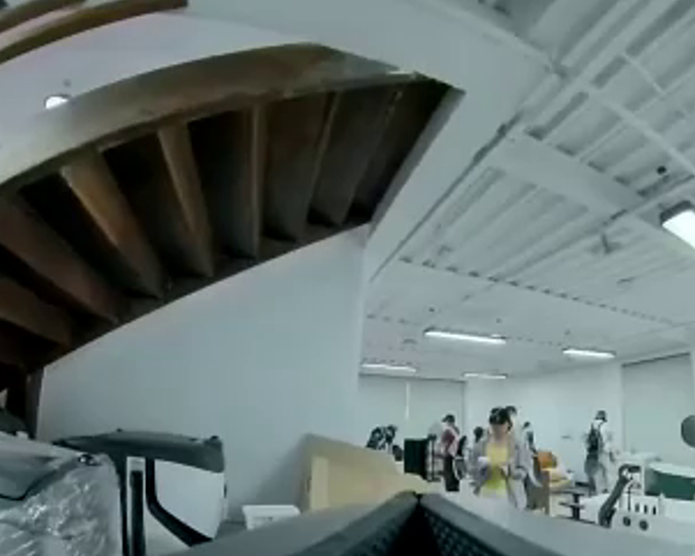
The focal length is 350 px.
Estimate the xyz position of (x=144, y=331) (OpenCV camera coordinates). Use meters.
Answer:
(-1.094, 0.258, 1.769)

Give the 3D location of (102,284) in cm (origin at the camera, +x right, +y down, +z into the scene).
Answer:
(-111.9, 0.6, 147.8)

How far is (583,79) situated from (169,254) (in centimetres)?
181.8

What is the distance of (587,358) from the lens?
485.6 centimetres

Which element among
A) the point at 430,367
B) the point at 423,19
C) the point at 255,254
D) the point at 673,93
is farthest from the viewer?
the point at 430,367

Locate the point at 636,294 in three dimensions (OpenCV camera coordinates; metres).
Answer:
(3.017, 0.089, 2.915)

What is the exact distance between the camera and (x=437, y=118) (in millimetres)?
1372

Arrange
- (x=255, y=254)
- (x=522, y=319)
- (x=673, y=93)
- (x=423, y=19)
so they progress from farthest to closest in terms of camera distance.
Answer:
(x=522, y=319) > (x=255, y=254) > (x=673, y=93) > (x=423, y=19)

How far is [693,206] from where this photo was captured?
1.215 metres

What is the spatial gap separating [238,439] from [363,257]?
4.396 ft

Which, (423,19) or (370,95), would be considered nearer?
(423,19)

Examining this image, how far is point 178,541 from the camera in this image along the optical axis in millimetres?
1069

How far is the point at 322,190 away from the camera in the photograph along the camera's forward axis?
1.838 metres

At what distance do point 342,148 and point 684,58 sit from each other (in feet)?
4.865

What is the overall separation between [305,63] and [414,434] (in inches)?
238.85

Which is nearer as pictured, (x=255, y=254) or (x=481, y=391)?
(x=255, y=254)

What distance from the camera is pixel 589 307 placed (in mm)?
3420

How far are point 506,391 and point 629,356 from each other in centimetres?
230.5

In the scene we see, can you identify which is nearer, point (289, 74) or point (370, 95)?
point (289, 74)

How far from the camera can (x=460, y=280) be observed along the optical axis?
3.159 m

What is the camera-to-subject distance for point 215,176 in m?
1.313

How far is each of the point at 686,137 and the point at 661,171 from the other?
30.8 centimetres

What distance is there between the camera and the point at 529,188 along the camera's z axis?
188.8 cm
